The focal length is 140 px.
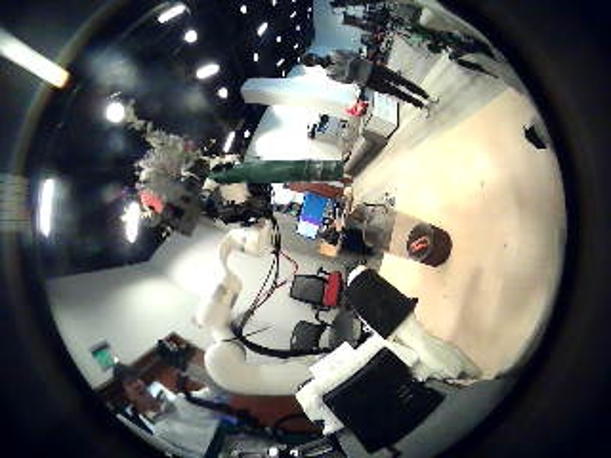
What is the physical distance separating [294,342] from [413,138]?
116.59 inches

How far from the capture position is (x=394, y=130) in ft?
6.716

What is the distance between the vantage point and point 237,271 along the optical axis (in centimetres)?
226.8

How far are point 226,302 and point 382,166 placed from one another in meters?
2.951

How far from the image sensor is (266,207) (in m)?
0.364

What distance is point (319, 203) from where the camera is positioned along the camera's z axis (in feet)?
6.470

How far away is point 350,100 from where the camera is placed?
2.552 m

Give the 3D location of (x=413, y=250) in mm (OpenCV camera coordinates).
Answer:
(282, 64, 301)

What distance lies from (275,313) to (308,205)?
5.407 feet

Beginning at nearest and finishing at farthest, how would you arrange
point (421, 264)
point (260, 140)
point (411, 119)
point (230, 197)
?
point (230, 197)
point (421, 264)
point (411, 119)
point (260, 140)

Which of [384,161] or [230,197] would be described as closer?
[230,197]

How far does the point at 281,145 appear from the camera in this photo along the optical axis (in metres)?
4.308

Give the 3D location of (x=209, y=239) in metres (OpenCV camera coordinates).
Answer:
(-1.903, 0.287, 2.671)

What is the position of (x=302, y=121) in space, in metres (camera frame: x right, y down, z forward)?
(0.058, -3.594, 4.277)

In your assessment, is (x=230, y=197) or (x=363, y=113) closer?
(x=230, y=197)

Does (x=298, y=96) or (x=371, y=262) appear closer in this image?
(x=371, y=262)

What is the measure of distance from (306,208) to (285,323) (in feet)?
5.497

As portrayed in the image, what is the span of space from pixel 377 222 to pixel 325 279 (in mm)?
2167

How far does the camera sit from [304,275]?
2.319 m

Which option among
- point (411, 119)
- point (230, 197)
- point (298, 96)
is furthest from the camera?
point (298, 96)

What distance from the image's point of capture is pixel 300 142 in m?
4.314

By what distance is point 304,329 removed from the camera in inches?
54.64

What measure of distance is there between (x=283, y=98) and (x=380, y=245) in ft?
14.876
